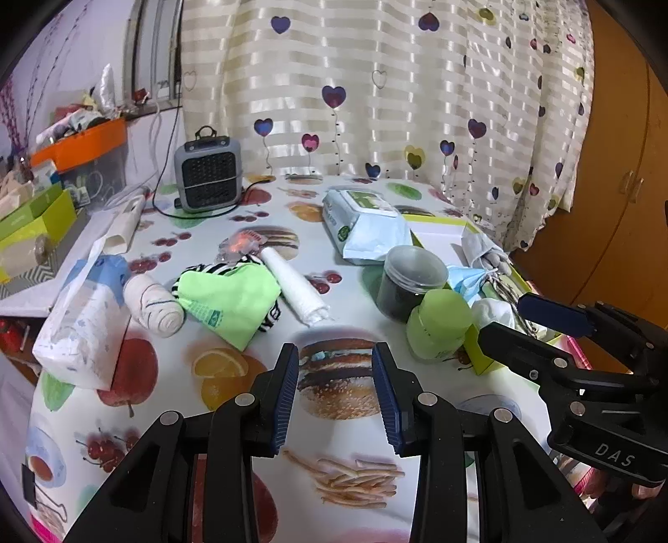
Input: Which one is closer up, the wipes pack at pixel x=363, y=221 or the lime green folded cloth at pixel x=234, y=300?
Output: the lime green folded cloth
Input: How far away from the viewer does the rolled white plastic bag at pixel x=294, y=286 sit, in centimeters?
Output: about 25.5 cm
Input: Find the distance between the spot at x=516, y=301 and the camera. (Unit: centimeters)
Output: about 26.3 cm
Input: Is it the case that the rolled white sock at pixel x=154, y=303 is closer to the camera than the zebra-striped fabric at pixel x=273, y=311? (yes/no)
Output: yes
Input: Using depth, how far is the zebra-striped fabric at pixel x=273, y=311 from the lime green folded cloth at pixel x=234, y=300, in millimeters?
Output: about 42 mm
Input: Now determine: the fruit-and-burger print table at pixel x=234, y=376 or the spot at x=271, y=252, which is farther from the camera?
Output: the spot at x=271, y=252
